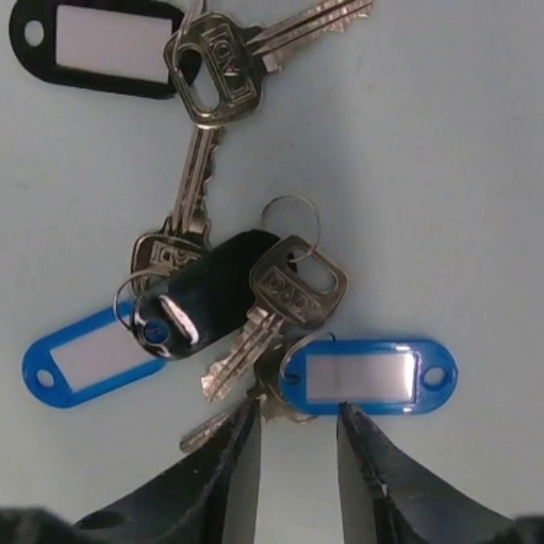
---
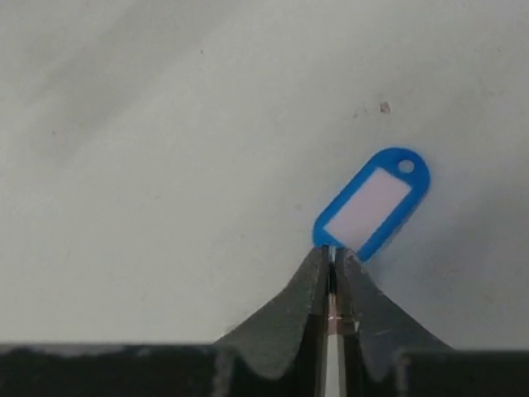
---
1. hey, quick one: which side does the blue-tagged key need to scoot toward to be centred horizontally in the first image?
right
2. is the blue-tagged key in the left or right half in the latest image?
right
